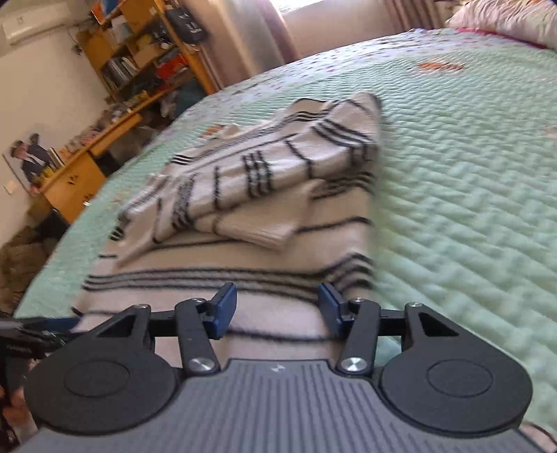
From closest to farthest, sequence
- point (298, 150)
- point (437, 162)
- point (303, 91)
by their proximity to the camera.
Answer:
point (437, 162) < point (298, 150) < point (303, 91)

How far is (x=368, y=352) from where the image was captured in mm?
62

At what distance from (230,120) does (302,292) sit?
62.9cm

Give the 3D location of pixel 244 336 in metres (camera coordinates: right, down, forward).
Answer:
(-0.020, 0.065, 0.144)

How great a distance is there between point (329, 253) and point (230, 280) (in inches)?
2.91

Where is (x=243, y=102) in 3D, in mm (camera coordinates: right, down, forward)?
(-124, -430, 826)

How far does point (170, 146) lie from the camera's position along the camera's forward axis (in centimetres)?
77.8

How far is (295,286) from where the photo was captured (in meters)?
0.158

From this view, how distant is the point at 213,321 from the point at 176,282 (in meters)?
0.132

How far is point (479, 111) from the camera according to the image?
229mm

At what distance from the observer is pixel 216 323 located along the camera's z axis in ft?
0.313

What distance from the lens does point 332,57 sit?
3.002 ft

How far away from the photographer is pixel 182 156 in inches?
19.09

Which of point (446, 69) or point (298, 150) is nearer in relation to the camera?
point (298, 150)

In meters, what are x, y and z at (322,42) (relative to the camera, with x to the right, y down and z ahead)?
(0.367, -1.551, 1.776)

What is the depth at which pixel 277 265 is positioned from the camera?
179 mm

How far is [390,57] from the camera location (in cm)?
59.9

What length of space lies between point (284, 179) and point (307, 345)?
14.8 centimetres

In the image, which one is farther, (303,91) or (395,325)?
(303,91)

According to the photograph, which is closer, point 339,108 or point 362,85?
point 339,108

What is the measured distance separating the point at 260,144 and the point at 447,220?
0.894 feet

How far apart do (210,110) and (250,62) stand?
1226mm

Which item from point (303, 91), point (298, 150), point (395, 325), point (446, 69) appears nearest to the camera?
point (395, 325)
